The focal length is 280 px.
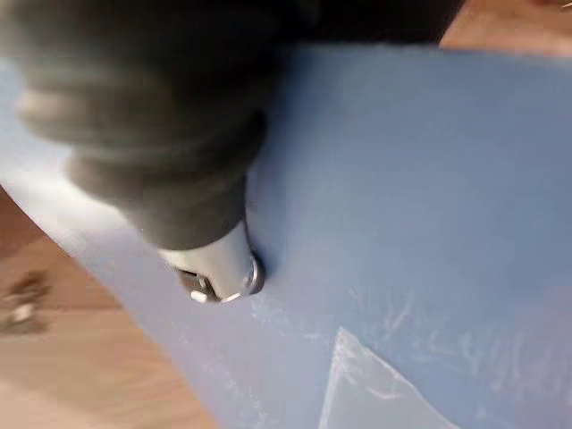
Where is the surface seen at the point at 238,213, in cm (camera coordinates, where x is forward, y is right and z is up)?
(8.7, -1.1, 0.5)

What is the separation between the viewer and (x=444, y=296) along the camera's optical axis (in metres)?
0.074

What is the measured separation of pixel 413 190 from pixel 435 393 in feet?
0.231

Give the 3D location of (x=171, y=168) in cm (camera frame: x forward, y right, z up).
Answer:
(6.6, -2.4, 1.4)

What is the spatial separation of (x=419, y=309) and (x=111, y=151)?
0.289 feet

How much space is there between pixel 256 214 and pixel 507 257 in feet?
0.221

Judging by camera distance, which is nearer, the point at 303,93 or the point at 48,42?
the point at 48,42

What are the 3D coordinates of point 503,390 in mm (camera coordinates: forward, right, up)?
(78, 64, -45)

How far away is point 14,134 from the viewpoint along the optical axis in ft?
0.577

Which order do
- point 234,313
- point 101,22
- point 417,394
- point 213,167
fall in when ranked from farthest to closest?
1. point 234,313
2. point 417,394
3. point 213,167
4. point 101,22

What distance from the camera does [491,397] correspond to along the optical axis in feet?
0.266

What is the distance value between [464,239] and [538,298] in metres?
0.020

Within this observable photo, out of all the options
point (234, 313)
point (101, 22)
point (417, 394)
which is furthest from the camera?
point (234, 313)

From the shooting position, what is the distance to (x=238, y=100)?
0.062m

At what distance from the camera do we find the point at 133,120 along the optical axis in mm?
56

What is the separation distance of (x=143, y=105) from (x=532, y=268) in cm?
8.7

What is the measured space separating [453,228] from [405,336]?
0.131 feet

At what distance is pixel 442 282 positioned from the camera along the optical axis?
0.073 metres

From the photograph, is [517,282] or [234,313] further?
[234,313]

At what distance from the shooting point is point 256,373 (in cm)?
15.3

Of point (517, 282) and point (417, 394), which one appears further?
point (417, 394)

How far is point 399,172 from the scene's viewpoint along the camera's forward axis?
0.066 metres

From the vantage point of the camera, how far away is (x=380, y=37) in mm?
113
